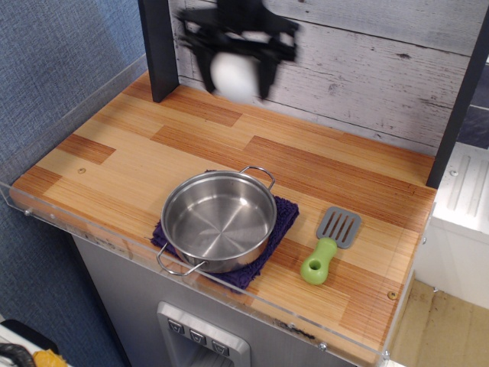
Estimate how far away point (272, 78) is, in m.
0.382
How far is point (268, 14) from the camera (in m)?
0.371
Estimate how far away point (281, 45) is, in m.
0.374
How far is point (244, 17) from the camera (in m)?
0.350
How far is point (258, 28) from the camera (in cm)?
35.8
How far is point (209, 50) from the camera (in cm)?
38.4
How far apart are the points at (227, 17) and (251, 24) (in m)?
0.020
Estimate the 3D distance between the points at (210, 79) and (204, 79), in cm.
0.6
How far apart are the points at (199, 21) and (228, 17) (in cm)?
2.8
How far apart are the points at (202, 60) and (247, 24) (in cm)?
5.5
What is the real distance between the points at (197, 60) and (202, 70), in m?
0.010
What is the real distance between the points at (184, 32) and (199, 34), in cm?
1.6
